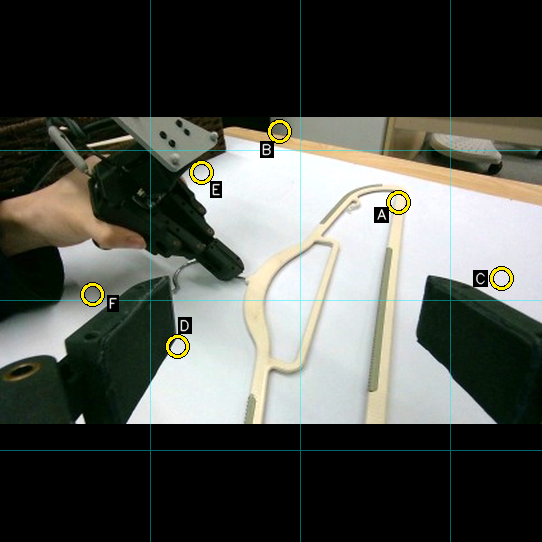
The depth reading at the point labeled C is 9 in.
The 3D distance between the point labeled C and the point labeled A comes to 5 in.
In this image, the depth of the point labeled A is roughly 13 in.
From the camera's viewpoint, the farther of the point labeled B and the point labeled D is the point labeled B.
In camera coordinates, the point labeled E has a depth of 18 in.
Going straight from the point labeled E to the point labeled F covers 11 in.
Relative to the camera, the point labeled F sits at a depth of 11 in.
